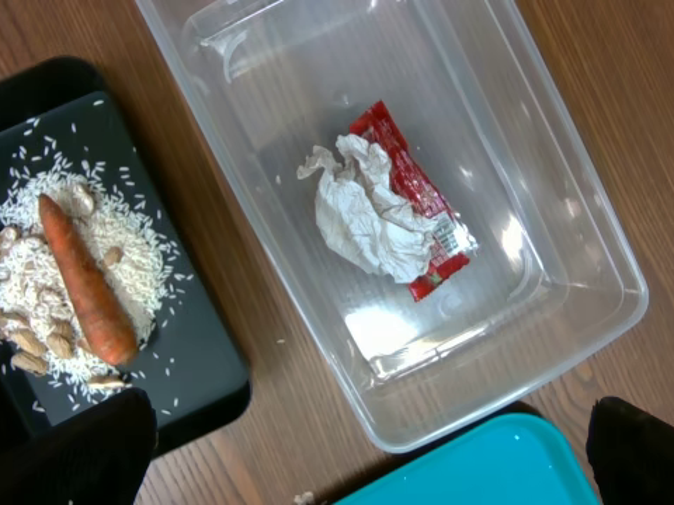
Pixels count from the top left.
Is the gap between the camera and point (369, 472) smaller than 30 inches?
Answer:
yes
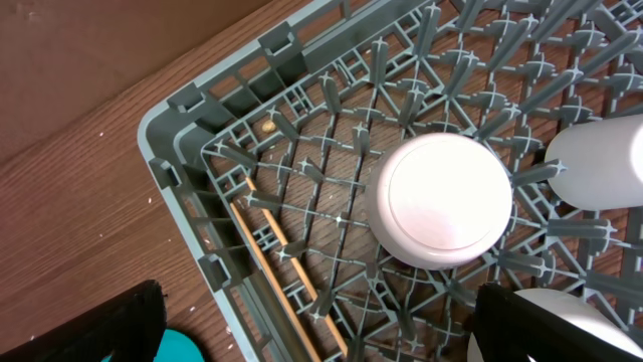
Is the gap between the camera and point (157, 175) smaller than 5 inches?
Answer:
no
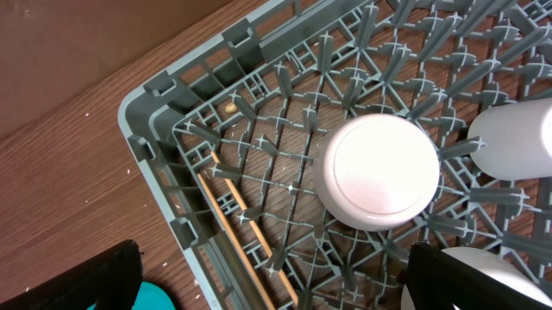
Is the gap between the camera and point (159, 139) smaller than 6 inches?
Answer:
no
